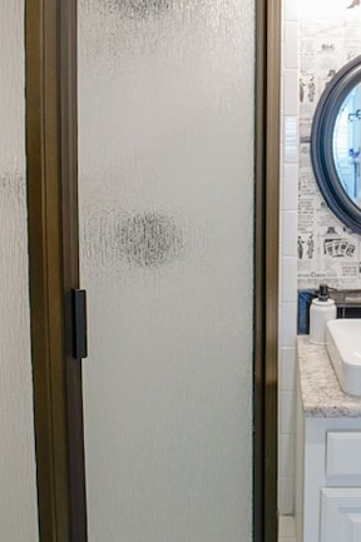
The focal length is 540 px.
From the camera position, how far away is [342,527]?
4.84 feet

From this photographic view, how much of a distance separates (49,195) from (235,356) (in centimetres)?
67

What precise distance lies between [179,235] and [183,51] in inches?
16.9

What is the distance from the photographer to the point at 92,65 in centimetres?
108

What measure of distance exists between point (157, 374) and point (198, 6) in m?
0.87

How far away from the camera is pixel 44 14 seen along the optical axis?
38.8 inches

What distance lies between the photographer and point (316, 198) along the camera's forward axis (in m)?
1.88

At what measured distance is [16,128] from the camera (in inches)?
40.7

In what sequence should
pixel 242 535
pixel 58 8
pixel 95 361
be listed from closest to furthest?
pixel 58 8
pixel 95 361
pixel 242 535

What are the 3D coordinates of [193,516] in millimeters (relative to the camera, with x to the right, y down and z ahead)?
(43, 596, 1448)

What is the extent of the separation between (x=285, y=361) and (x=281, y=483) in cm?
46

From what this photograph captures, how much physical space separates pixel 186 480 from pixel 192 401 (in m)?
0.19

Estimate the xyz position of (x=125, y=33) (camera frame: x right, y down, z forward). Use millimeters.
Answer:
(-114, -505, 1119)

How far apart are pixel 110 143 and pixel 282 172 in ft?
2.85

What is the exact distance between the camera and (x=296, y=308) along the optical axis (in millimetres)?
1933

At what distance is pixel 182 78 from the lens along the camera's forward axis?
122 cm

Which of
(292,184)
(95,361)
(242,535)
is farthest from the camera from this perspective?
(292,184)

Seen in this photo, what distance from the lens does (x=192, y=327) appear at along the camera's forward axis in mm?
1362

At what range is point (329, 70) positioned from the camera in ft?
5.87

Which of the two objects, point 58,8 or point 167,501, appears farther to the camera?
point 167,501

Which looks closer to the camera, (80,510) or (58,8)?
(58,8)

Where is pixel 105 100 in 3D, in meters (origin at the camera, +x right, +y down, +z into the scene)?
(-0.15, -0.35, 1.11)
